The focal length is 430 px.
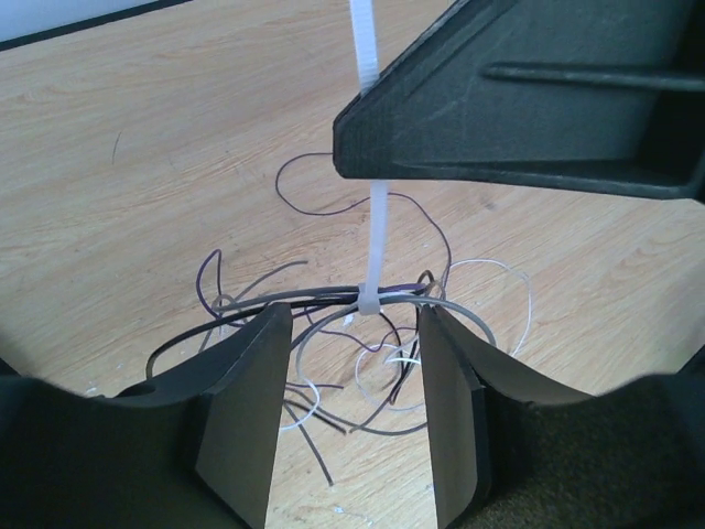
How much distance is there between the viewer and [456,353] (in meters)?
0.10

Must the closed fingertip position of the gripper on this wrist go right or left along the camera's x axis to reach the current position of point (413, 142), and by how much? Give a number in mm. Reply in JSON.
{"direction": "right", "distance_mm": 20}

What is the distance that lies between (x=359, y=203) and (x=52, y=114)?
0.34 metres

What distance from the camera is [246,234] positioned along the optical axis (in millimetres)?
443

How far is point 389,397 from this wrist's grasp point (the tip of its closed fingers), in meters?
0.28

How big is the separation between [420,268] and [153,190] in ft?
0.95

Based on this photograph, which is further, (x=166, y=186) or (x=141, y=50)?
(x=141, y=50)

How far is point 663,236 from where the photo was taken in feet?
1.79

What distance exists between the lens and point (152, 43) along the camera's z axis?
0.51 meters

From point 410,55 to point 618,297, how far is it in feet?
1.68

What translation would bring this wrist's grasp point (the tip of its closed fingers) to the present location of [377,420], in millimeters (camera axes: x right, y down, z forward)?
(29, 125, 248)

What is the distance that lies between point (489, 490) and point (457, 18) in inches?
3.50

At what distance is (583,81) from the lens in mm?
91

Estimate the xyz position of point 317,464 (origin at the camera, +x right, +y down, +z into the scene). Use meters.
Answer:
(-0.030, 0.173, 0.374)

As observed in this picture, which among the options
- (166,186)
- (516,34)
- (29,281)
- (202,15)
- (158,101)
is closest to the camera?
(516,34)

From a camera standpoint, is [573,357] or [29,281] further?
[573,357]

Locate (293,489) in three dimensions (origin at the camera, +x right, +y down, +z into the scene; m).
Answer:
(-0.050, 0.190, 0.363)

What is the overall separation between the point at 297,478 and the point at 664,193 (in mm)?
356

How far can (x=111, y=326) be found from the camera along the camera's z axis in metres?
0.39

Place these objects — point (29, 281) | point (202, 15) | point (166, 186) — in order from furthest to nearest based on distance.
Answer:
point (202, 15) > point (166, 186) > point (29, 281)

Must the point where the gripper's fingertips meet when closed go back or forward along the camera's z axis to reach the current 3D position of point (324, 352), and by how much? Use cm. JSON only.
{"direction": "forward", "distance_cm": 26.3}

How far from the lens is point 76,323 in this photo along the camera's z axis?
1.248 feet

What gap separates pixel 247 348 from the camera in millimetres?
99

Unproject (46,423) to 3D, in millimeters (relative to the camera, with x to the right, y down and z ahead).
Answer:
(-27, 14, 37)

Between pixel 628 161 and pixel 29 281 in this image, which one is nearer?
pixel 628 161

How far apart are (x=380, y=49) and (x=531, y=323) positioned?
0.40 m

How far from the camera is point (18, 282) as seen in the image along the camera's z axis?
38.3cm
